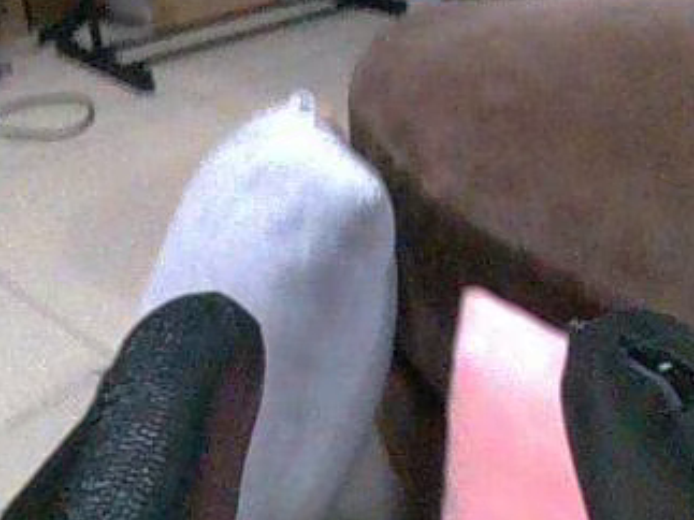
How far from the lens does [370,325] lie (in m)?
0.49

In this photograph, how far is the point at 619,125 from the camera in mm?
432

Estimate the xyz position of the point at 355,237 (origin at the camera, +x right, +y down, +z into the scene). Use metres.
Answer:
(0.005, -0.011, 0.457)

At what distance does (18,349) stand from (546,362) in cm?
76.5

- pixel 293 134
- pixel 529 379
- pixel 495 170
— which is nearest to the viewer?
pixel 529 379

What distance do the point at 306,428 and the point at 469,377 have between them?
0.454 feet

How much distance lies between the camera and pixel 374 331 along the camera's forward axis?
1.610 ft

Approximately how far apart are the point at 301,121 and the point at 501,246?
0.19 metres

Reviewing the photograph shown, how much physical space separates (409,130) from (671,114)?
149 millimetres

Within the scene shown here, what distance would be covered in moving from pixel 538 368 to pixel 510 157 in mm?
126

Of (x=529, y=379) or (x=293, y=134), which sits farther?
(x=293, y=134)

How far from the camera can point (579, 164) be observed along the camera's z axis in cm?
42.4

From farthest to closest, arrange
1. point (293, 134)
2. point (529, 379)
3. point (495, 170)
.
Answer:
point (293, 134)
point (495, 170)
point (529, 379)

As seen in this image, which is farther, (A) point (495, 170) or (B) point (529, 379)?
(A) point (495, 170)

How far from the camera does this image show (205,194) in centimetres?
56.0

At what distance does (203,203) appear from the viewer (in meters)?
0.55

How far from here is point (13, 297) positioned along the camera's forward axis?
1.07 meters

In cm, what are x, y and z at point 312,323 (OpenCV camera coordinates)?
(-1.8, 3.5, 47.1)

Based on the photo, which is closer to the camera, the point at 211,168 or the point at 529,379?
the point at 529,379

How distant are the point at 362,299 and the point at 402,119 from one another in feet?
0.39

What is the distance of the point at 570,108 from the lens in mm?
453

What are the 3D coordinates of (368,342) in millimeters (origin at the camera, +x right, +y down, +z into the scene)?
(13, 47, 493)

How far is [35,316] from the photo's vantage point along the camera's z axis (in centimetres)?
103.5
